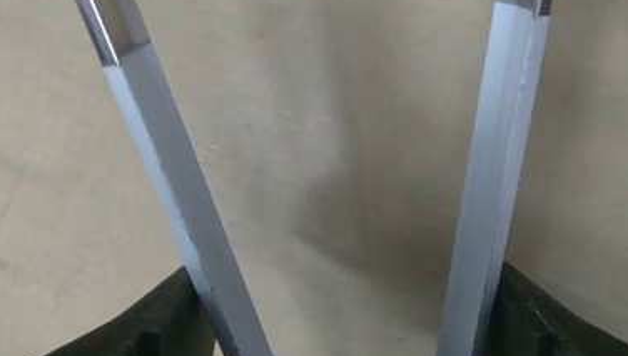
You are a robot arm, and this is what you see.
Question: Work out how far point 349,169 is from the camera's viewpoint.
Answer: Close to 157 mm.

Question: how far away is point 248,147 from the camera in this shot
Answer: Its depth is about 166 mm.

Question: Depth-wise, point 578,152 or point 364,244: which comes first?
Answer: The closer one is point 578,152.

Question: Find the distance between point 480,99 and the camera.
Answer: Point 480,99 sits about 138 mm away.

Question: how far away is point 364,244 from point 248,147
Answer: It's about 35 mm.

